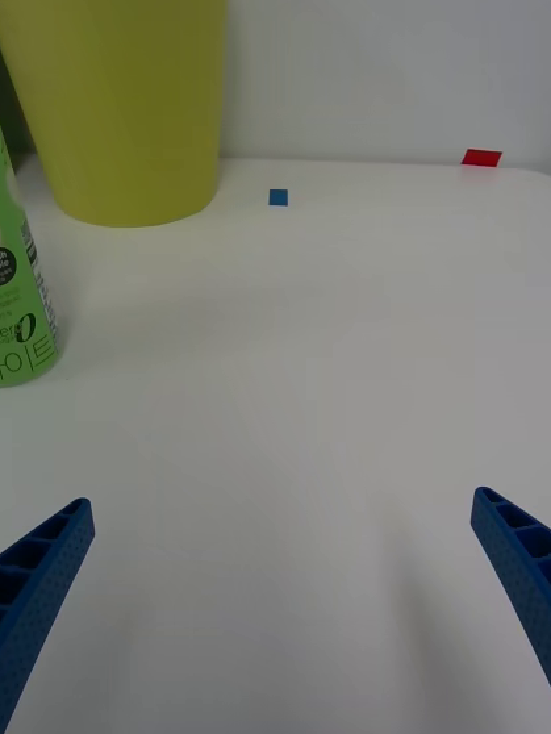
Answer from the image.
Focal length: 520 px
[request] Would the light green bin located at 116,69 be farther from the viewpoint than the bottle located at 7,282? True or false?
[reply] true
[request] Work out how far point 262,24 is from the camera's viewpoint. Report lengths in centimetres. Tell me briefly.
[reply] The camera's distance to point 262,24 comes out to 50.1 cm.
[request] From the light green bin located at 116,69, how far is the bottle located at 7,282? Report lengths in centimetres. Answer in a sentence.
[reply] Between the light green bin located at 116,69 and the bottle located at 7,282, the distance is 20.0 cm.
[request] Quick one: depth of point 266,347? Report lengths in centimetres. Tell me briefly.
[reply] The distance between the lens and point 266,347 is 34.6 cm.
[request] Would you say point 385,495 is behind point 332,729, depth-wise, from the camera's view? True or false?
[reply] true
